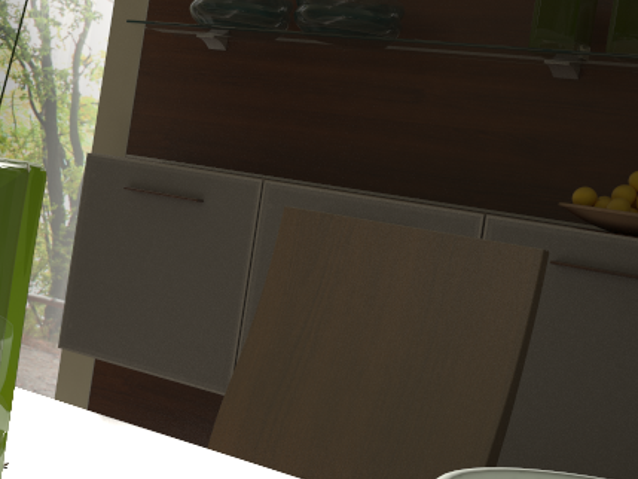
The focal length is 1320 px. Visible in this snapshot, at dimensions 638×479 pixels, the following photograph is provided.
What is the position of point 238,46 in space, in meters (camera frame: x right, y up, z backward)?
(-0.24, 0.57, -3.87)

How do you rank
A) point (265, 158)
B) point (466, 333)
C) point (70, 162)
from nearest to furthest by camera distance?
point (466, 333), point (265, 158), point (70, 162)

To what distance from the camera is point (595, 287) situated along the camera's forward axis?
294cm

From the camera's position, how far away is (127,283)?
11.8 ft

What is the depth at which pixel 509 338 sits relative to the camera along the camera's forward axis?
1.53m

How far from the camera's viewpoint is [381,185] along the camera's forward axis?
11.8 feet

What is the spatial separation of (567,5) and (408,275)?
1.70m

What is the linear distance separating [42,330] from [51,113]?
0.75 metres

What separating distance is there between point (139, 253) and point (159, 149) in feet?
1.70

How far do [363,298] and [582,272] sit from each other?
1413 millimetres

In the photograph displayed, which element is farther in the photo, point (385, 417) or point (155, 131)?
point (155, 131)

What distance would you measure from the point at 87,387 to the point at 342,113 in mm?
1249

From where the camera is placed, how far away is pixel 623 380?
290 centimetres

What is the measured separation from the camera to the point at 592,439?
2928mm

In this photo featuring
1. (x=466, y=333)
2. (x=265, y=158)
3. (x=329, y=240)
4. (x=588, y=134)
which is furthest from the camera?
(x=265, y=158)

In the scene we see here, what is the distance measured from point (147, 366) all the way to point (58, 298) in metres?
0.95

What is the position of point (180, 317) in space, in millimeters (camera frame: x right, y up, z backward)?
(-369, -208, -3512)

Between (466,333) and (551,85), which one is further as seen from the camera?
(551,85)

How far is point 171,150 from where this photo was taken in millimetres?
3986

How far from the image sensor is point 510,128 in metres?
3.42

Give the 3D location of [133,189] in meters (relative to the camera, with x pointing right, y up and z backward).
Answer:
(-0.51, 0.14, -3.58)

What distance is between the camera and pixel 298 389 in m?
1.63

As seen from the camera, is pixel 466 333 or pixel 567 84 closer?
pixel 466 333
